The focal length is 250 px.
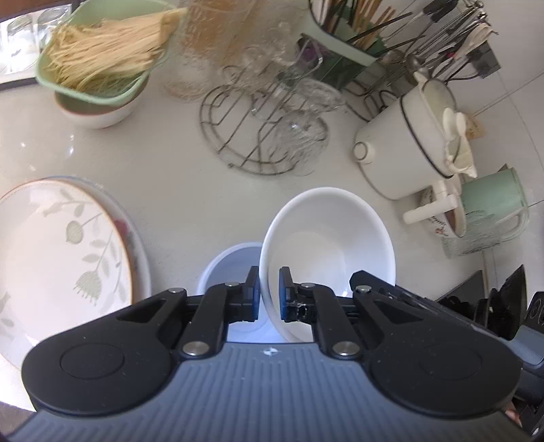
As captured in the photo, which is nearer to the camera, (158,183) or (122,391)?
(122,391)

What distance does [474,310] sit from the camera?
502mm

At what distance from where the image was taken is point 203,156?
0.312 meters

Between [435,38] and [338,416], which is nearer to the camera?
[338,416]

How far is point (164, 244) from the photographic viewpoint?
0.257 m

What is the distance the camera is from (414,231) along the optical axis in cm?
48.4

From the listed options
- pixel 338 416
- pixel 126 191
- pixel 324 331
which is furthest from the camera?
pixel 126 191

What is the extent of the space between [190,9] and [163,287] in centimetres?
30.0

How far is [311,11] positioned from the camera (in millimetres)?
296

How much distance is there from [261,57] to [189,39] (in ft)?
0.308

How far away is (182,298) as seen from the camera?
9.0 centimetres

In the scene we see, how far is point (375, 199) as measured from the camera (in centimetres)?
44.6

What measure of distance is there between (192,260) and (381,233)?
0.193m

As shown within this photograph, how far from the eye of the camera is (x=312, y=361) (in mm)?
55

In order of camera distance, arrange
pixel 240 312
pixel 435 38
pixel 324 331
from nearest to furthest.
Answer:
pixel 324 331 → pixel 240 312 → pixel 435 38

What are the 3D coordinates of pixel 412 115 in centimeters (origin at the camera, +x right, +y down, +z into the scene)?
(22.1, -15.3, 33.3)

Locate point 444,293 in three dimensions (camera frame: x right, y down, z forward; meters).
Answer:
(0.420, 0.193, 0.491)

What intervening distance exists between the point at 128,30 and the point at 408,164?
16.51 inches

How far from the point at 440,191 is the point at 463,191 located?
0.346m

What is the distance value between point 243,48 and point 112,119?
0.609 ft

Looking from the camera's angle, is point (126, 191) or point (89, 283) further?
point (126, 191)

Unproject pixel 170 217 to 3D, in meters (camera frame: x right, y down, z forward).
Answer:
(-0.113, 0.004, 0.270)

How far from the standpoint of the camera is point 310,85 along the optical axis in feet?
0.863
